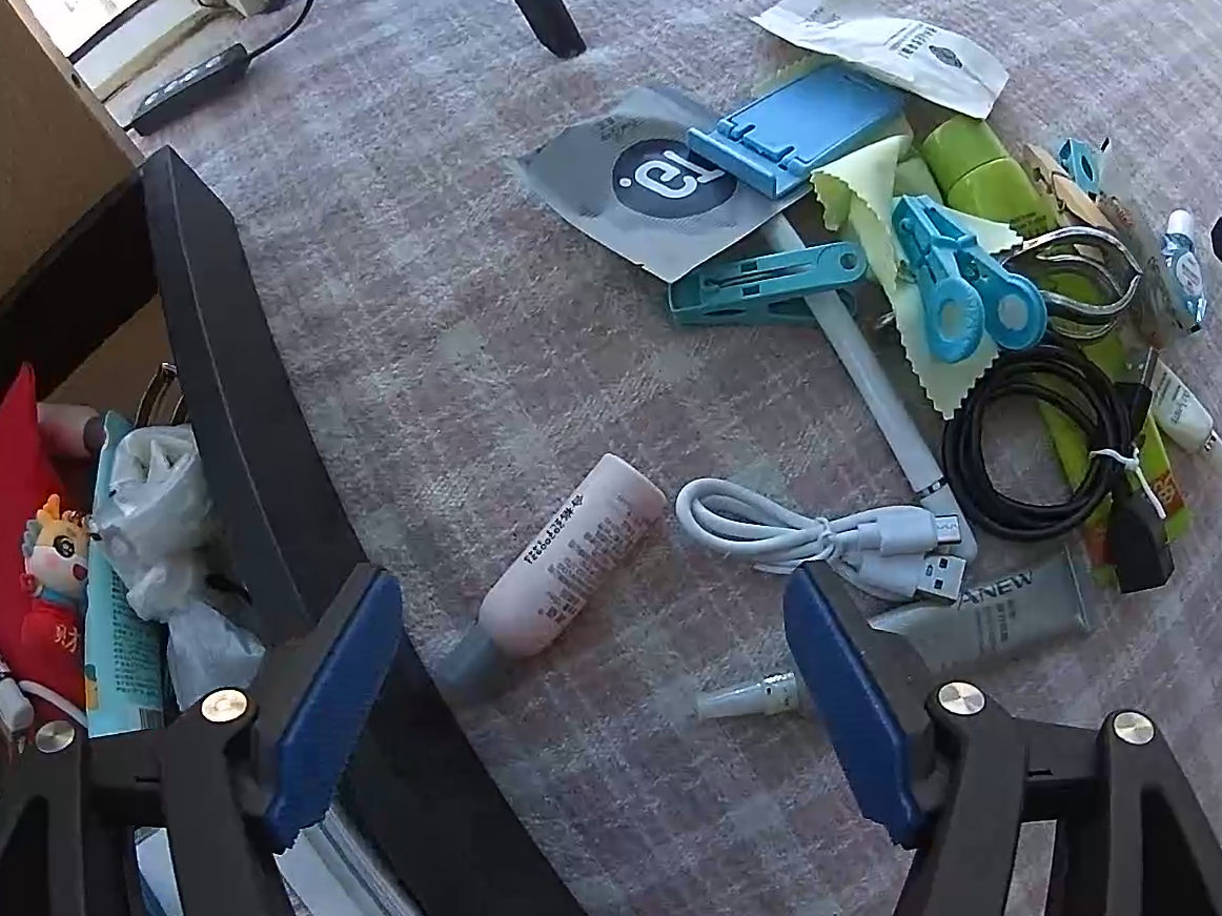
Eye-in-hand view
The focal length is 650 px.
Determine the physical width of the pink tube.

2 cm

